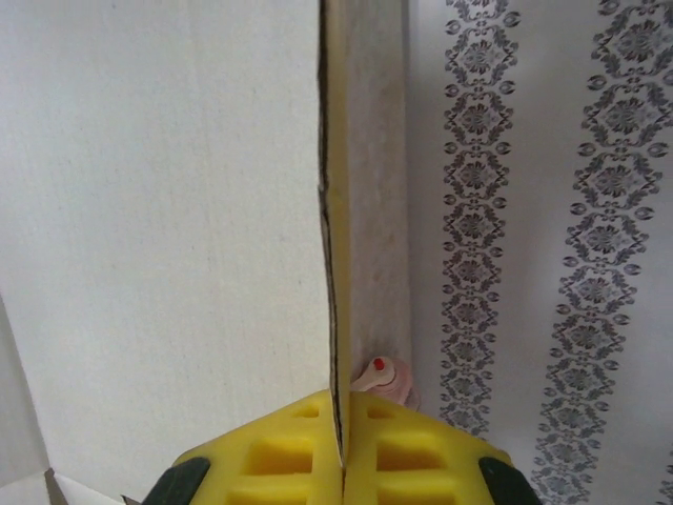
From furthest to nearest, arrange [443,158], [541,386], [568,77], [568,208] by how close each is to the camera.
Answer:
[541,386]
[443,158]
[568,208]
[568,77]

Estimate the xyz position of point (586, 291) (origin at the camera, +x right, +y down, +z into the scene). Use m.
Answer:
(0.270, 0.038, 0.445)

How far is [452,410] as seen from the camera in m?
0.60

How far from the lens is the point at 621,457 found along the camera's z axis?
49.4 centimetres

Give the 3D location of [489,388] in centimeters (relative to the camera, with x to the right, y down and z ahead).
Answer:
(20.6, 17.8, 55.6)

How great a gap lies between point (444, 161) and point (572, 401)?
331mm

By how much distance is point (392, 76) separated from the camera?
40.8 cm

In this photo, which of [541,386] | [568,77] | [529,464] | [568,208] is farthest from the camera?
[529,464]

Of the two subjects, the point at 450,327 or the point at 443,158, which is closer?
the point at 443,158

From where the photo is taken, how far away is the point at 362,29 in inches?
13.71

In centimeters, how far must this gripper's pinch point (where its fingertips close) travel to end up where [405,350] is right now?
47.3

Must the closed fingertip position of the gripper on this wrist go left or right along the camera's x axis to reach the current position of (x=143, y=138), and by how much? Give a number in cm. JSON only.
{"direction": "left", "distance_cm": 9.4}

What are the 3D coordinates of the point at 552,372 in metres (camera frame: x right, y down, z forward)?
(0.263, 0.141, 0.501)

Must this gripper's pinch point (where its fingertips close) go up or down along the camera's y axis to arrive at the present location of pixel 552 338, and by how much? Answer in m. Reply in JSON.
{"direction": "down", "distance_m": 0.061}

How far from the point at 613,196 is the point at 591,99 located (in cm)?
9.5

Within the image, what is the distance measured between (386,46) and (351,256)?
0.20 meters

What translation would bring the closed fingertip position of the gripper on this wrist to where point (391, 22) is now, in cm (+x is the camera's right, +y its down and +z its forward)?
(5.2, -25.8, 29.7)

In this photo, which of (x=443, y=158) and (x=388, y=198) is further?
(x=443, y=158)

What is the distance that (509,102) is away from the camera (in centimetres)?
41.4

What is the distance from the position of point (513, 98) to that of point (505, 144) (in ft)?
0.15

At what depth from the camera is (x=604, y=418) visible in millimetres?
488

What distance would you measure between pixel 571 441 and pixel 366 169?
0.44 m

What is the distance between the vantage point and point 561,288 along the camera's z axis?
1.504ft

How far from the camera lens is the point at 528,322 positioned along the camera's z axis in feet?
1.62

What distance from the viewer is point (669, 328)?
1.367ft

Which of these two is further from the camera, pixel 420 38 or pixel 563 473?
pixel 563 473

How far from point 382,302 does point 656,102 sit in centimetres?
31.2
